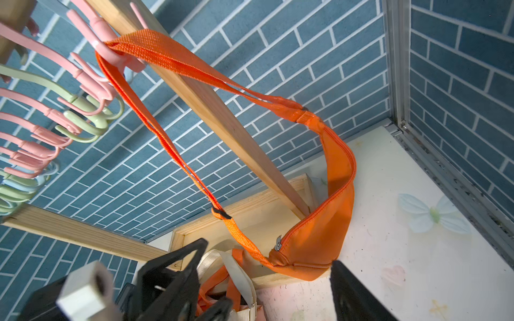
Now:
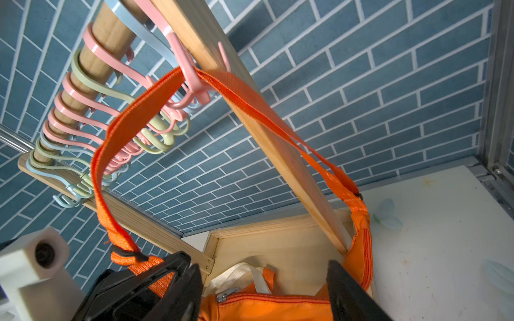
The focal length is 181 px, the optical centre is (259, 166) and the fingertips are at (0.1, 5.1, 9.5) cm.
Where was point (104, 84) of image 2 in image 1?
[7, 65]
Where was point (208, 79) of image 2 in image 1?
[123, 46]
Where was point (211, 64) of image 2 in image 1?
[129, 30]
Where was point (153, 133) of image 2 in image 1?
[79, 116]
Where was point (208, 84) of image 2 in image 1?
[126, 53]
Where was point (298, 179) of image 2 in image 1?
[243, 145]
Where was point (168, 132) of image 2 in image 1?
[98, 113]
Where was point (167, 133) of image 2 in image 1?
[97, 116]
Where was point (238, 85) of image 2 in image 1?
[157, 39]
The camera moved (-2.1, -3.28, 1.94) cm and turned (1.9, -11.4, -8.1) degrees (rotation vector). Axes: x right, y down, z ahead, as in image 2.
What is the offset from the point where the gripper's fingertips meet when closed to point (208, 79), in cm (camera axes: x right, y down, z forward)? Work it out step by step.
In image 1: (123, 46)
Lens distortion: small
Without the rotation = (123, 46) rotated by (-1.9, 11.4, 8.1) degrees = (189, 53)
Parallax in y = 53 − 79 = -26 px
Pixels from centre = 53 − 166 = -113 px
Depth = (focal length × move down − pixels from centre × move ahead) / parallax = (181 × (-3.28) − (-113) × 1.94) / (-26) = (-593.68 − (-219.22)) / (-26) = -374.46 / (-26) = 14.4 cm
Right of the camera ≈ -4.0 cm
Down from the camera ≈ -6.5 cm
Offset = (right, down, depth) − fingertips = (-4.0, -6.5, 14.4) − (0.1, 5.1, 9.5) = (-4.1, -11.6, 4.9) cm
If I closed now, would that point be between the fingertips? no
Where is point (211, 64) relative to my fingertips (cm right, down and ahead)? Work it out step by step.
In image 1: (129, 30)
Lens distortion: small, but non-square pixels can throw off triangulation
Depth ≈ 15.5 cm
Right of the camera ≈ -4.2 cm
Down from the camera ≈ -8.2 cm
Offset = (right, down, depth) − fingertips = (-4.2, -8.2, 15.5) − (0.1, 5.1, 9.5) = (-4.3, -13.3, 6.0) cm
If I closed now, would that point be between the fingertips? no
